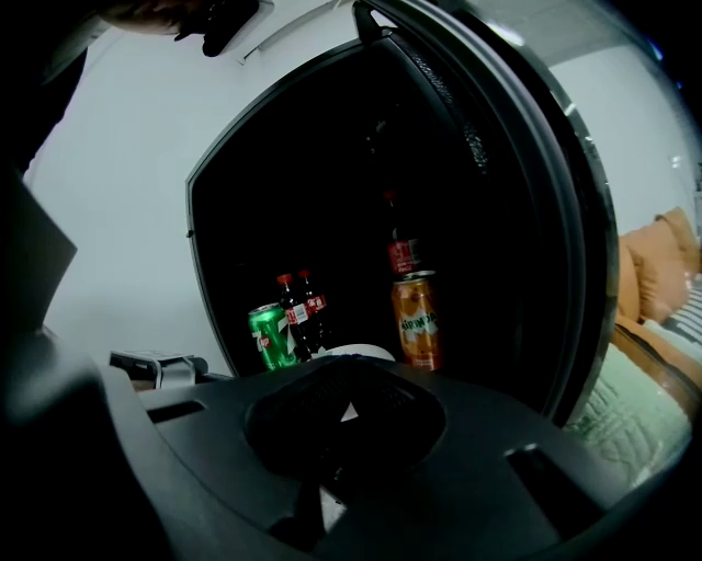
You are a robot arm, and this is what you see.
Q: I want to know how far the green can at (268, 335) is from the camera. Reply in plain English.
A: Around 21.8 cm.
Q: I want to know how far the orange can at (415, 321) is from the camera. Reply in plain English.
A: Around 15.8 cm.
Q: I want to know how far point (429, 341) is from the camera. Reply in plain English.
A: Around 15.5 cm.
